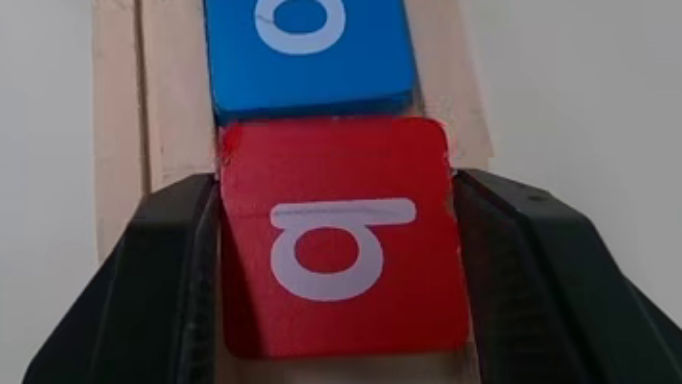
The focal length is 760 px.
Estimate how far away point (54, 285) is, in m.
0.11
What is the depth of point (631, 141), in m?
0.11
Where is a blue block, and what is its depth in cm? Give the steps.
Location: (304, 12)
Edge pixels: (208, 32), (404, 17)
Size in pixels = sqrt((404 - 208)**2 + (32 - 17)**2) = 197 px
Physical size ~ 2.8 cm
Depth = focal length * physical size / size in pixels = 760 * 2.8 / 197 = 10.8 cm
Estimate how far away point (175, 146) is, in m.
0.11
